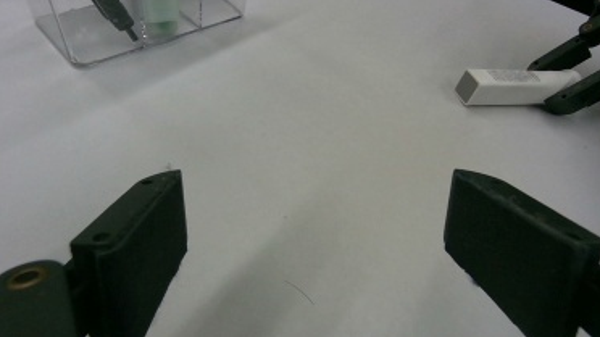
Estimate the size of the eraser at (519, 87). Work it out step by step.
True size: about 7.7 cm
Opposite edges: (457, 87), (563, 87)
Size in pixels = 563 - 457 = 106 px
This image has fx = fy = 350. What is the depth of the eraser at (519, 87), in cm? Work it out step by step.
Distance from the camera = focal length * true size / size in pixels = 350 * 7.7 / 106 = 25.4 cm
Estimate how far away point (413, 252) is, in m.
0.166
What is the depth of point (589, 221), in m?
0.201
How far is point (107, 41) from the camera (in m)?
0.197
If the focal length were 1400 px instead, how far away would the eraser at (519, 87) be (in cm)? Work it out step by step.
Distance from the camera = focal length * true size / size in pixels = 1400 * 7.7 / 106 = 101.7 cm
